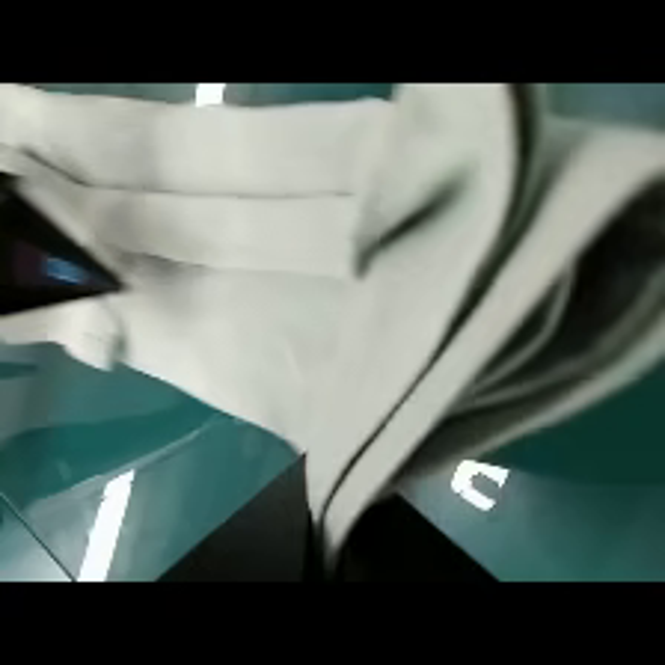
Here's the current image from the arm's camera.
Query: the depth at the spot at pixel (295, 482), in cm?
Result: 14.8 cm
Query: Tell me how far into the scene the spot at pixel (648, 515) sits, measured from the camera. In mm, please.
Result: 281 mm
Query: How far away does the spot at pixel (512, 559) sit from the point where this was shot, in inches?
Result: 12.7 in
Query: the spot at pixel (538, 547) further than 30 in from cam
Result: no
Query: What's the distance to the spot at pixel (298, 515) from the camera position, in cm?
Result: 13.3 cm
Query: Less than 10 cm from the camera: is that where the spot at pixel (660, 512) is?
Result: no
